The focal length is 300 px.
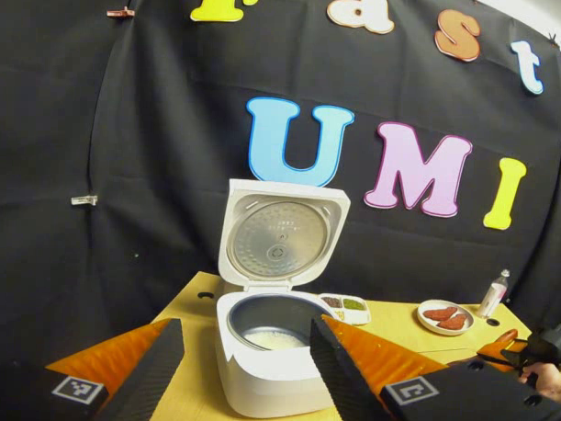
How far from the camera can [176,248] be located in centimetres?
95.6

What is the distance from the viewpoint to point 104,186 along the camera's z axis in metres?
0.84

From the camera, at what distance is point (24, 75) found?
1.437 ft

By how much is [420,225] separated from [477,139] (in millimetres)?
396

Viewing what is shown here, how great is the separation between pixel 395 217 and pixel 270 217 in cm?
53.5

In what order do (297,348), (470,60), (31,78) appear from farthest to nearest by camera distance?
(470,60) → (31,78) → (297,348)

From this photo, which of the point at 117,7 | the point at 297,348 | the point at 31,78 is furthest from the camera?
the point at 117,7

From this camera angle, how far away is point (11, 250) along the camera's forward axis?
519 millimetres

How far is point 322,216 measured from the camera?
0.55 metres

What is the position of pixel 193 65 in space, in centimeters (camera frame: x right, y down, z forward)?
(-26.3, -51.5, 78.6)

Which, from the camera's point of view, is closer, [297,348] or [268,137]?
[297,348]

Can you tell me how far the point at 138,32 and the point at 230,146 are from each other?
57.4 centimetres

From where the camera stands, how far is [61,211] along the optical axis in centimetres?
70.4

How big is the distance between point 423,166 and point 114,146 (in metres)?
1.01

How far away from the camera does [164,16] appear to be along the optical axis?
2.390 ft

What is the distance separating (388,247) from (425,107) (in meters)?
0.53

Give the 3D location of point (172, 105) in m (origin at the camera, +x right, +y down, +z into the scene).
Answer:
(-0.333, -0.372, 0.814)

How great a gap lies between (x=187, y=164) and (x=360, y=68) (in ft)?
2.15

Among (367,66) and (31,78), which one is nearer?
(31,78)

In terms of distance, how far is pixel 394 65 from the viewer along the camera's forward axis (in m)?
0.80

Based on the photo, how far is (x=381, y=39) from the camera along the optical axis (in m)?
0.78

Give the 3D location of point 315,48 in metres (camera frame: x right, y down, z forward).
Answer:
(0.126, -0.569, 0.785)

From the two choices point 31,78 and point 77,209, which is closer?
point 31,78
